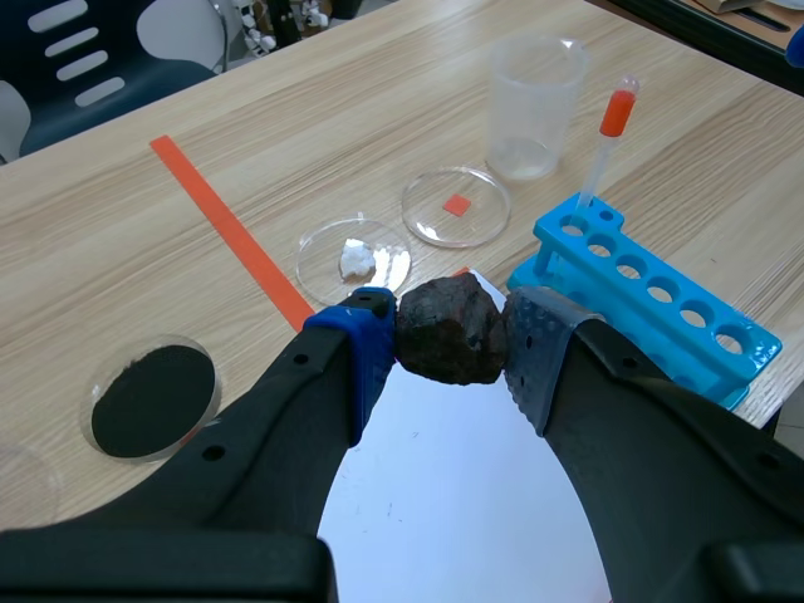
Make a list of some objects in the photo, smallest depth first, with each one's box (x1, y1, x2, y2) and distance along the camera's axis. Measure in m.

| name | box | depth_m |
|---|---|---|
| dropper with orange bulb | [574, 75, 639, 216] | 0.251 |
| blue test tube rack | [508, 195, 783, 410] | 0.260 |
| white paper sheet | [319, 366, 609, 603] | 0.292 |
| clear petri dish | [0, 442, 60, 530] | 0.301 |
| clear petri dish | [79, 335, 221, 462] | 0.330 |
| white cotton piece | [339, 239, 376, 280] | 0.379 |
| orange tape strip | [151, 136, 314, 332] | 0.390 |
| clear petri dish | [296, 216, 412, 305] | 0.391 |
| clear plastic beaker | [487, 34, 588, 181] | 0.420 |
| clear petri dish | [402, 167, 511, 247] | 0.426 |
| small orange square | [443, 195, 471, 217] | 0.426 |
| dark blue chair | [0, 0, 215, 156] | 0.924 |

